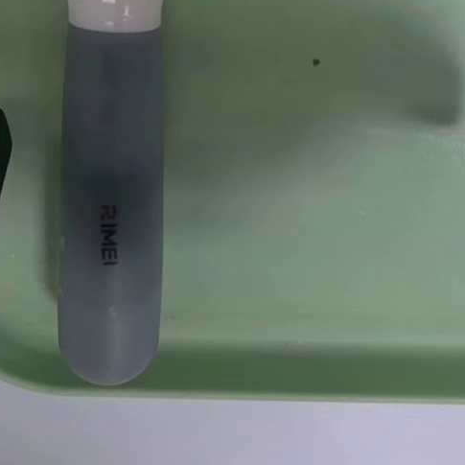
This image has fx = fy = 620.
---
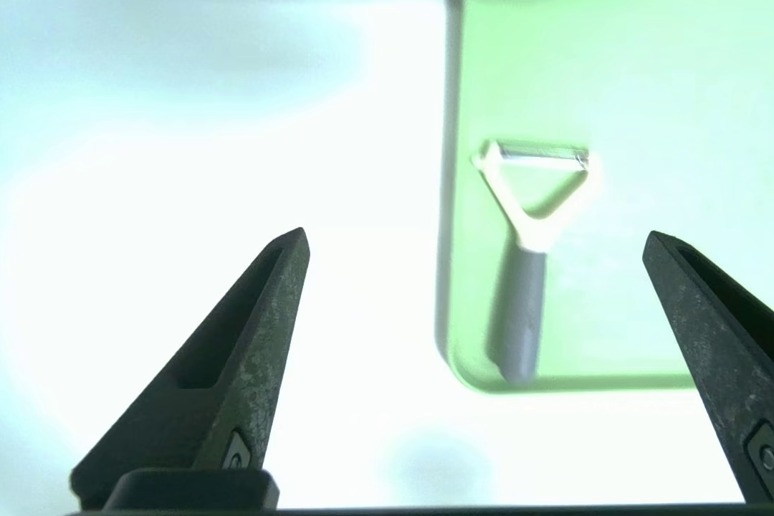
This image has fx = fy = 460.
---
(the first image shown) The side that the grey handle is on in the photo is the left.
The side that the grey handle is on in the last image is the right.
